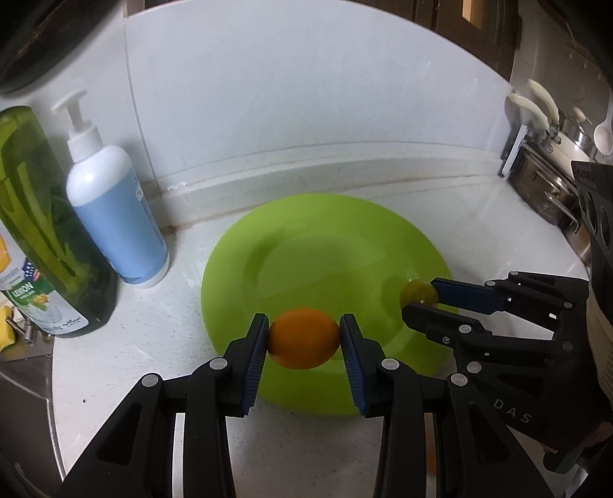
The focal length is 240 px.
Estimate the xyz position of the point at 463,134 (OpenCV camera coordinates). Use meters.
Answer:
(0.299, -0.235, 0.319)

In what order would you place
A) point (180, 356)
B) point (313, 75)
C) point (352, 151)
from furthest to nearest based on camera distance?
point (352, 151)
point (313, 75)
point (180, 356)

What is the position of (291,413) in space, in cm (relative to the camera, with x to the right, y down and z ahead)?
(-0.8, 10.6, 13.8)

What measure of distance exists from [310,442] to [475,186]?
19.70 inches

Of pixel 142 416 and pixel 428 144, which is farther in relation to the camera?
pixel 428 144

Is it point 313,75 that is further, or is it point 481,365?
point 313,75

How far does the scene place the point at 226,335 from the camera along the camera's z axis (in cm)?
15.5

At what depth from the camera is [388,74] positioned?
0.21m

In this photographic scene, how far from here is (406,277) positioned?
0.21m

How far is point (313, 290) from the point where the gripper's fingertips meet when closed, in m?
0.07

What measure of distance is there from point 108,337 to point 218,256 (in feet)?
0.46

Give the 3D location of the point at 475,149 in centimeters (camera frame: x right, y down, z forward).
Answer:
(36.4, -23.4, 36.0)

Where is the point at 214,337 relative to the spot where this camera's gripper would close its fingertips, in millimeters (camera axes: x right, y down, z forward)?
(-63, 20, 21)

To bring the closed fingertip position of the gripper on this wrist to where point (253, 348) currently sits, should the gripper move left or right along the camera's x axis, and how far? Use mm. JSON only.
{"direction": "left", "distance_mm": 20}

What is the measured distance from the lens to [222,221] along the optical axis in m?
0.26

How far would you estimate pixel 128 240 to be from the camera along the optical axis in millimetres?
149

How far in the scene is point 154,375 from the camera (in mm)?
64

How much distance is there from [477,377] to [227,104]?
0.27m

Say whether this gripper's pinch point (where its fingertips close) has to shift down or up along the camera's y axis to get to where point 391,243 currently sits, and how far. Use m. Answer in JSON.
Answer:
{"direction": "up", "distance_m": 0.051}

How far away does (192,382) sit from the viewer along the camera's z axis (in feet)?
0.21

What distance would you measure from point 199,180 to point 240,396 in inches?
9.15

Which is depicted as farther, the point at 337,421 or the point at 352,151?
the point at 352,151

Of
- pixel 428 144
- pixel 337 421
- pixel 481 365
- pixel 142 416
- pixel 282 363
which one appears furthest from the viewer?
pixel 428 144

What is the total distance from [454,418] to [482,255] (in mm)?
277

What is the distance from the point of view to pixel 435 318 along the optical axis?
0.383ft

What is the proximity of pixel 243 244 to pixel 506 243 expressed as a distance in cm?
37.3

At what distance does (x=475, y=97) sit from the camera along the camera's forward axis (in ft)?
0.84
